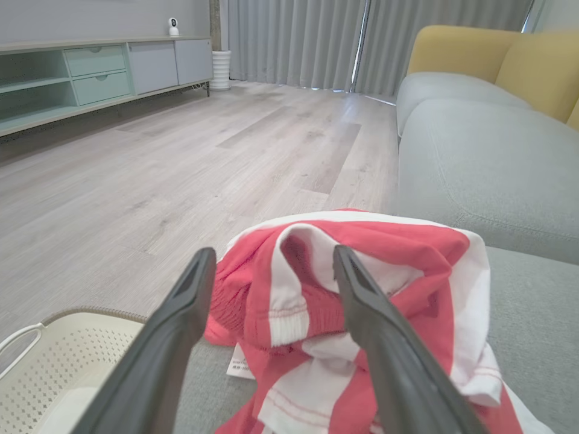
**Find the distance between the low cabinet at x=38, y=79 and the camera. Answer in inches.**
57.3

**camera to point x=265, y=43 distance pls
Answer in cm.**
350.3

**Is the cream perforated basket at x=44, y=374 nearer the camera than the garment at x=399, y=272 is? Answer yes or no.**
no

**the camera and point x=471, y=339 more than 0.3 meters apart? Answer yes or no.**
no

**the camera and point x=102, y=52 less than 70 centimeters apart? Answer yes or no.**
no

